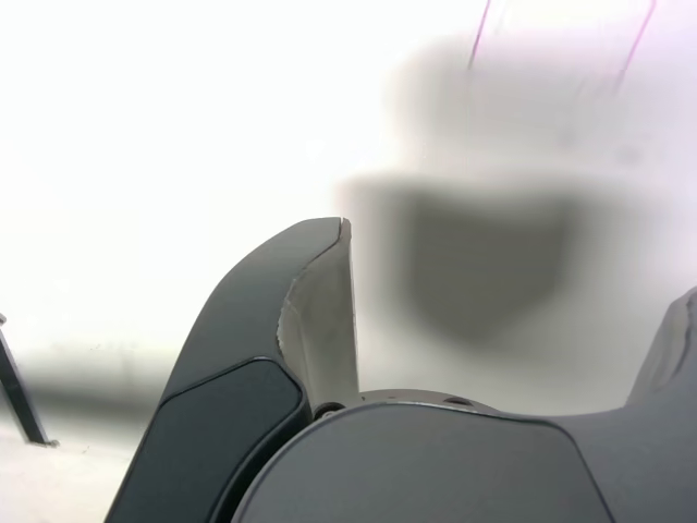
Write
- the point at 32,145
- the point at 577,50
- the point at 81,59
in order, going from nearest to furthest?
1. the point at 577,50
2. the point at 81,59
3. the point at 32,145

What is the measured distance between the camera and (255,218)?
23.0 centimetres

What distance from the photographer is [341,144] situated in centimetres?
20.5

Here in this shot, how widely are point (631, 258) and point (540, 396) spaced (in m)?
0.104

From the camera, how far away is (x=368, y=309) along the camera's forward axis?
0.826 feet

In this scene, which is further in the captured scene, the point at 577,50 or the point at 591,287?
the point at 591,287

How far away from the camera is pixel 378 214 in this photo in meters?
0.220

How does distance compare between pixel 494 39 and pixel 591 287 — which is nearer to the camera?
pixel 494 39

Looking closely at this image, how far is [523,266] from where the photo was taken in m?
0.225

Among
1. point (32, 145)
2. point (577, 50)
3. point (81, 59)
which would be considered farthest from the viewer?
point (32, 145)

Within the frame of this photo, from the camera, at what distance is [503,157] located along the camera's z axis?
0.198 m

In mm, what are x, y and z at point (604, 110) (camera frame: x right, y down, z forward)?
(113, -66, 183)

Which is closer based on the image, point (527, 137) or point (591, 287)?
point (527, 137)

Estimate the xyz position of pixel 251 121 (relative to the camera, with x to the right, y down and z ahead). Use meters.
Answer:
(-0.045, -0.068, 0.204)

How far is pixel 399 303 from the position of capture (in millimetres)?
246

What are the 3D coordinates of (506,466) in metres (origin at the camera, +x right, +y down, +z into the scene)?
(0.020, 0.025, 0.052)

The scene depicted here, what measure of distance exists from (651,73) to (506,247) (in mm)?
95

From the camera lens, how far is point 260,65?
0.627ft

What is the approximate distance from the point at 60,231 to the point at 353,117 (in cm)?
18.8

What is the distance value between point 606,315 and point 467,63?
0.512 feet

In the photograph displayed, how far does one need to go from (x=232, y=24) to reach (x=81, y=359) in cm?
25.5

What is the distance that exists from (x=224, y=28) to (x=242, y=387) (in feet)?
0.565

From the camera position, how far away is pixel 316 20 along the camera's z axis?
0.179 meters
